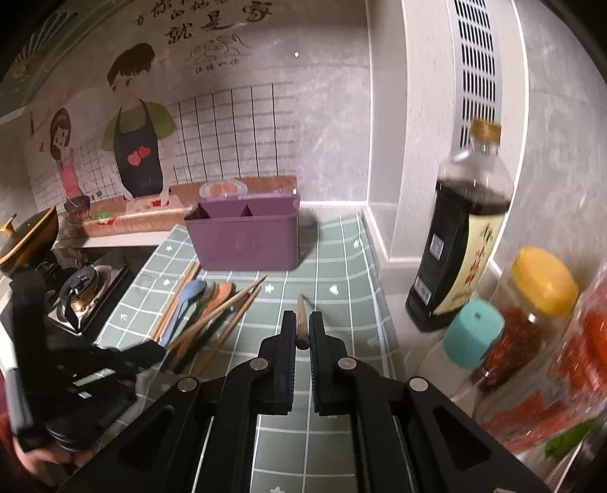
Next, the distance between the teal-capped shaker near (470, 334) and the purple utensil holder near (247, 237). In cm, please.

Just about 31.8 cm.

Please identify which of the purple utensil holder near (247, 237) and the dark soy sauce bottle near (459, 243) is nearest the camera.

Pretty sure it's the dark soy sauce bottle.

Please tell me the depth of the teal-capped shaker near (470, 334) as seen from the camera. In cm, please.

About 14.3 cm from the camera.

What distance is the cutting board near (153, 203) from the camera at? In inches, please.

It's roughly 20.0 in from the lens.

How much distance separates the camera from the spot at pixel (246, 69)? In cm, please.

I'd estimate 32.5 cm.

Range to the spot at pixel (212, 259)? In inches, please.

Close to 15.1 in.

